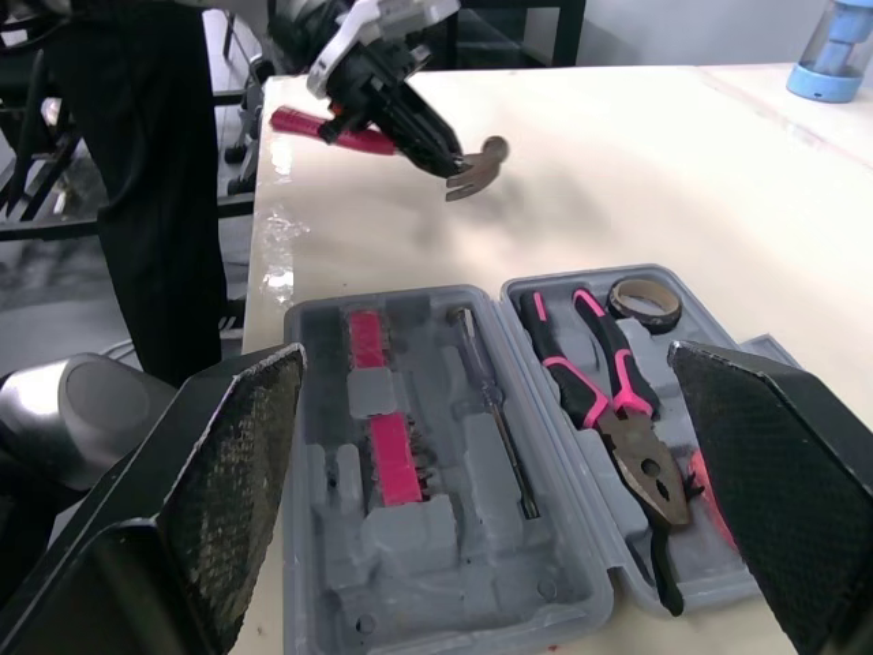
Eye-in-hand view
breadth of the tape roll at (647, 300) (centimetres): 4
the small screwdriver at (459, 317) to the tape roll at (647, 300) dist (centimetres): 12
